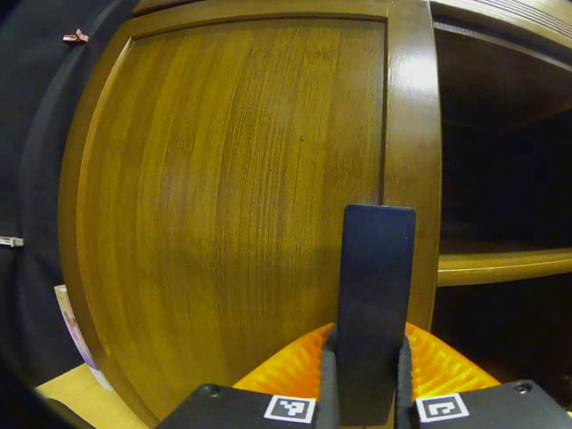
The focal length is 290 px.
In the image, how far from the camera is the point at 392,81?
0.14 m

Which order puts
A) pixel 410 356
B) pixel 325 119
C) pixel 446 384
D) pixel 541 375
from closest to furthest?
pixel 446 384, pixel 410 356, pixel 325 119, pixel 541 375

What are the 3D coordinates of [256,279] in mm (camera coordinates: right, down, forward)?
(-18, 41, 156)

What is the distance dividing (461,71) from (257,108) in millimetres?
244

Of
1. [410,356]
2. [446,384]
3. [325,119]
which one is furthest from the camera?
[325,119]

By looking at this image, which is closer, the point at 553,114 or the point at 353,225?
the point at 353,225

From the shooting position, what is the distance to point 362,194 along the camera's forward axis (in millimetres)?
148

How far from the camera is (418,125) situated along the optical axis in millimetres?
140

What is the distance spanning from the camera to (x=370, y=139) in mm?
146

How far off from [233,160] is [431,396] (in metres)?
0.16

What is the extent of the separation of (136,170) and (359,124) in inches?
5.80

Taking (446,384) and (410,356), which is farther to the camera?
(410,356)

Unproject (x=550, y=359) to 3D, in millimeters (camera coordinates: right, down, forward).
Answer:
(350, 260, 215)

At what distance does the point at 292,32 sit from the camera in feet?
0.51

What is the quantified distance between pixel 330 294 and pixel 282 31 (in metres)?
0.20

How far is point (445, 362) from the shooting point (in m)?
0.09

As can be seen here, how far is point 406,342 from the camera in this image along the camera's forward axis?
0.356ft

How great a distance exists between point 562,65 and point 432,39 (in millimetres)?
175

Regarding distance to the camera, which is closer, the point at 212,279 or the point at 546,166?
the point at 212,279

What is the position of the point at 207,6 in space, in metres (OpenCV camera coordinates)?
(-0.082, -0.186, 0.166)

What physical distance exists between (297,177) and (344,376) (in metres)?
0.12

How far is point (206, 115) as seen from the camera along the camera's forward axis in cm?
16.2

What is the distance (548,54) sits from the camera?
0.453ft
